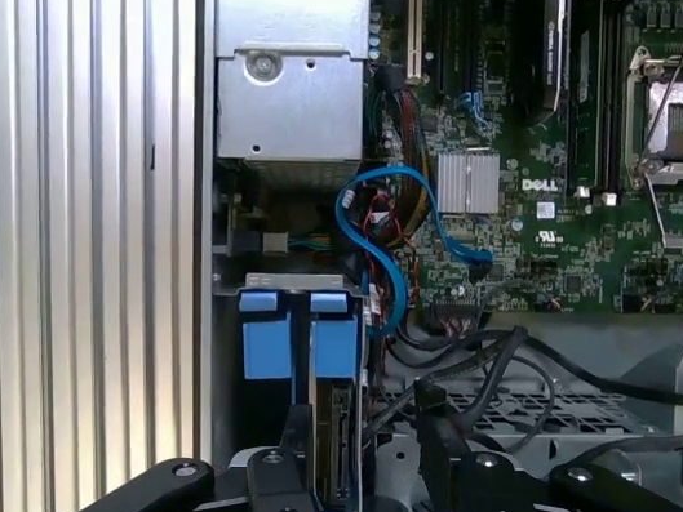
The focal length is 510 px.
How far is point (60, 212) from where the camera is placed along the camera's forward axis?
36.7 centimetres

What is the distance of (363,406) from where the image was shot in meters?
0.250

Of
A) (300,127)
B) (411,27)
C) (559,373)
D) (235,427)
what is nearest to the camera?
(300,127)

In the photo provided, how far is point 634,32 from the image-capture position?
0.370 meters

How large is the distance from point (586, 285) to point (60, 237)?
387 millimetres

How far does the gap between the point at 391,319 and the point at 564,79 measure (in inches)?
6.89

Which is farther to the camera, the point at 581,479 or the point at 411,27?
the point at 411,27

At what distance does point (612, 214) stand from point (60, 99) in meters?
0.412

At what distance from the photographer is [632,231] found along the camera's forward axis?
378 millimetres

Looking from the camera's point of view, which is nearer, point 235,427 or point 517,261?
point 235,427

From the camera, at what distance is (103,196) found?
371mm

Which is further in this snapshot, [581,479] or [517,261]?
[517,261]

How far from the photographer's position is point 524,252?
1.222ft

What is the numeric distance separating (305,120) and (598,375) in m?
0.306

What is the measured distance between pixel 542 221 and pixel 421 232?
0.292ft

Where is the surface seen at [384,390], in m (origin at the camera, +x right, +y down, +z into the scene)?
(0.029, 0.090, 0.343)

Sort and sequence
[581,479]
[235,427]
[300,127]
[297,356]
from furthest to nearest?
[235,427]
[297,356]
[300,127]
[581,479]

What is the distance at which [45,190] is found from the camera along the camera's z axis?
0.367m

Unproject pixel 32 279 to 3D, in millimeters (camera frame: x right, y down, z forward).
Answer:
(-226, 17, 365)

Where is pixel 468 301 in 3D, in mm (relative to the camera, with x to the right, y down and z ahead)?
(91, 33, 370)

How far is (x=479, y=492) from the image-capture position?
0.320ft

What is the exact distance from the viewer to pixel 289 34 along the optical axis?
218mm

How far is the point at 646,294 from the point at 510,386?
0.119m
